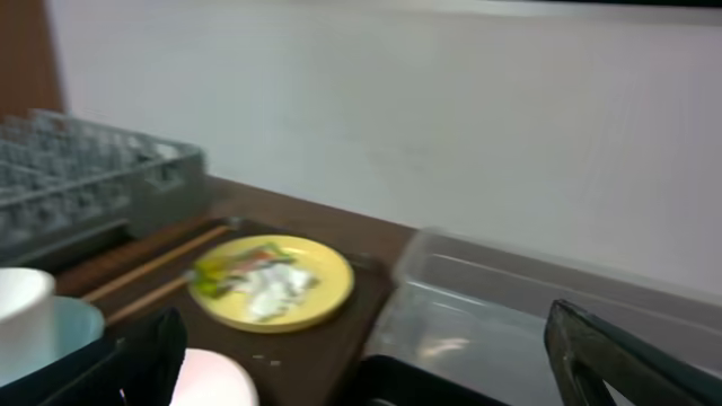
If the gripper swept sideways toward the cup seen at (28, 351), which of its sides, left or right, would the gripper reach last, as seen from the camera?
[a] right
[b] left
b
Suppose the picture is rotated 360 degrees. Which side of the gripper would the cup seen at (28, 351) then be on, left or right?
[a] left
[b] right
a
